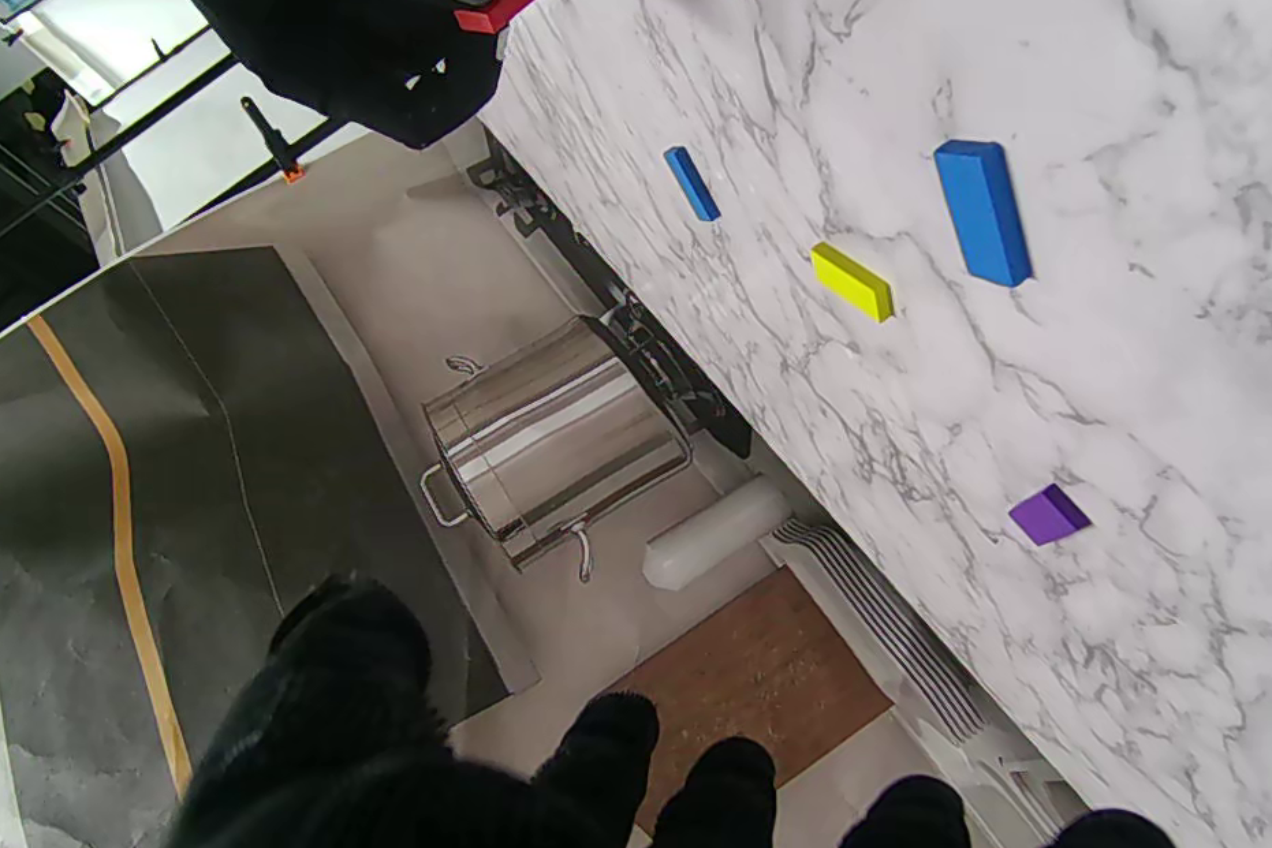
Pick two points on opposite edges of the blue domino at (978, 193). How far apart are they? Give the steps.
True size ≈ 4.4 cm
Edge pixels: (966, 141), (1001, 284)
Size in the image = √((1001 - 966)² + (284 - 141)²) = 147 px
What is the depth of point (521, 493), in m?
0.838
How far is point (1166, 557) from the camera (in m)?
0.260
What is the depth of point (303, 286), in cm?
105.1
